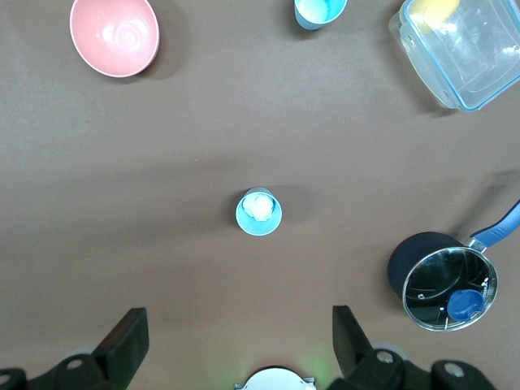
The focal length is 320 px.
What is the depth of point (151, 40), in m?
0.52
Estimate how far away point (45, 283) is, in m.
0.66
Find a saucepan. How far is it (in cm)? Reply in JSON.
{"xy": [443, 278], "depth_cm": 60.6}
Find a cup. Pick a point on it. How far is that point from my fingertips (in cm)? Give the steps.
Where the fingertips would meet: pixel (241, 310), depth ≈ 16.4 cm
Cup: pixel (313, 14), depth ≈ 51.5 cm
Forward = object depth - fingertip depth = 51.5 - 16.4 = 35.1 cm
Right of the fingertips ≈ 9.5 cm
Down from the fingertips ≈ -36.1 cm
Distance = √(forward² + right² + down²) = √(35.1² + 9.5² + (-36.1)²) = 51.2 cm
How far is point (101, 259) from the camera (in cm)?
64.4
